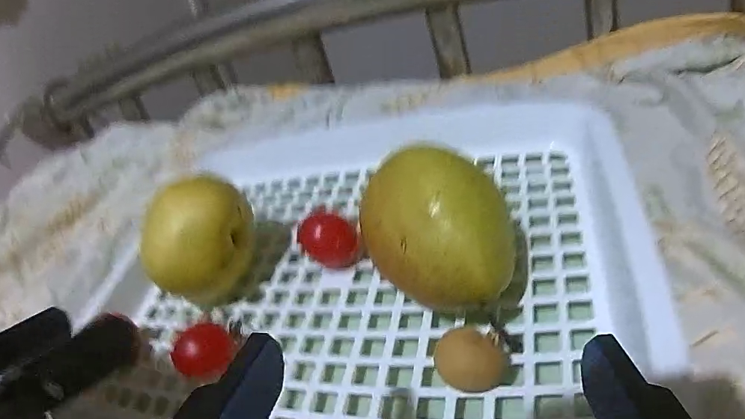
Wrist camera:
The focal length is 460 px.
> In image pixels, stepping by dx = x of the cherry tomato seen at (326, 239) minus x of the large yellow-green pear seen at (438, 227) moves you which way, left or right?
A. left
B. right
A
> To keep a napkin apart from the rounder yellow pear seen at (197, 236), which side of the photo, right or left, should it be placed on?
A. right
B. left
A
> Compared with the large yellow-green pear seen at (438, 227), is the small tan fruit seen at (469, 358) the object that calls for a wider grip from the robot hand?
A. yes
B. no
B
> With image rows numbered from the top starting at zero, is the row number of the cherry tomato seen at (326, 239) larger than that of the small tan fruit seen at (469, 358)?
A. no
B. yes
A
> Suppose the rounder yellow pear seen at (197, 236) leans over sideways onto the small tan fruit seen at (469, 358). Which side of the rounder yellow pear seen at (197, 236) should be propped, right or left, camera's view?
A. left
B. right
B
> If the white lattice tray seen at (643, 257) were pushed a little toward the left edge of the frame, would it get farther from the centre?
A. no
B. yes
A
